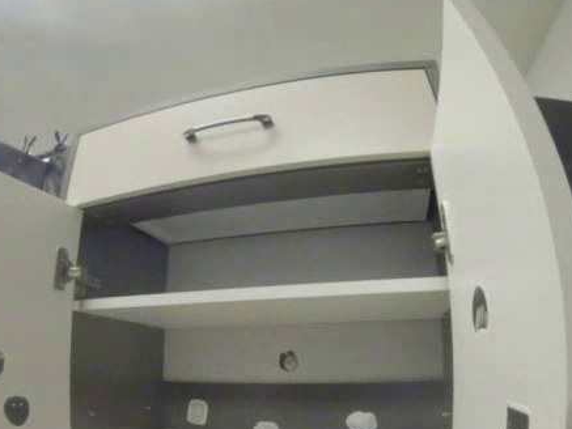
Camera-to-cabinet @ (282, 298) range in inches? A rough figure will do.
=> 17 inches.
So how much further back is the spot at pixel (271, 334) than the metal handle @ (228, 126), then in inches? A rough figure will do.
=> 9 inches.
The spot at pixel (255, 60) and the spot at pixel (373, 157): which one is nearer to the camera?
=> The spot at pixel (373, 157).
depth from camera for the spot at pixel (119, 391)
Measure in inches. A rough figure will do.
=> 21 inches.
Which of these is closer to the viewer: the spot at pixel (248, 224) or the spot at pixel (414, 305)?
=> The spot at pixel (414, 305).
In the actual world, the metal handle @ (228, 126) is how far from the spot at pixel (373, 157) in inches? A rough figure will do.
=> 7 inches.
